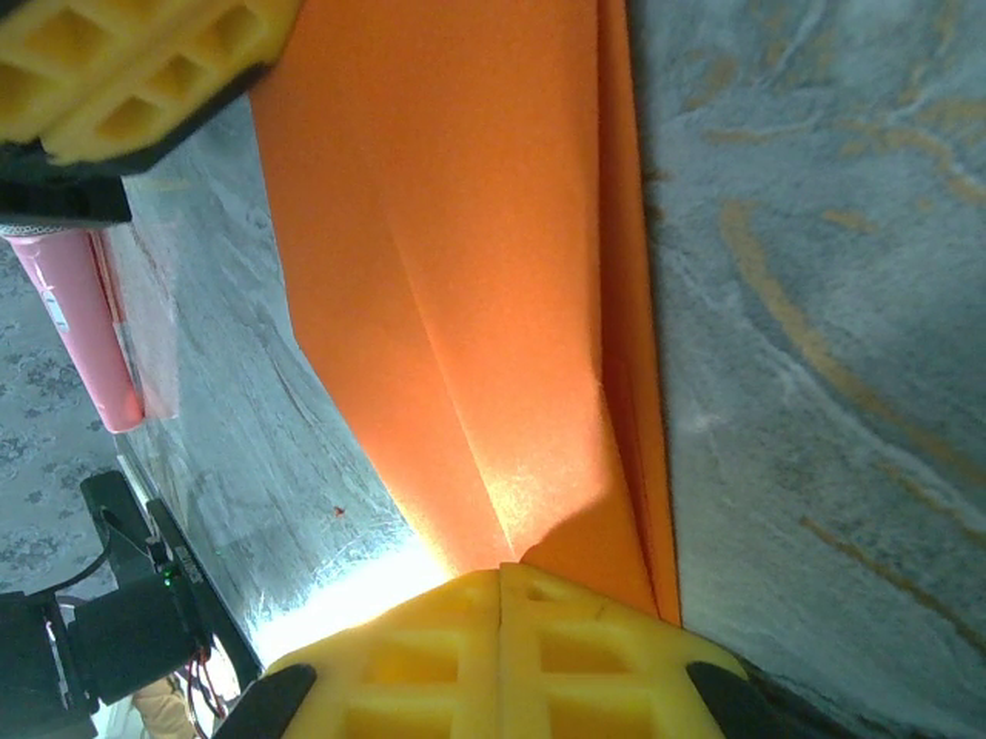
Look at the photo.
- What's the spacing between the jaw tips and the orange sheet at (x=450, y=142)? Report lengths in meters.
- 0.067 meters
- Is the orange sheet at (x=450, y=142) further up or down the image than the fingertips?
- up
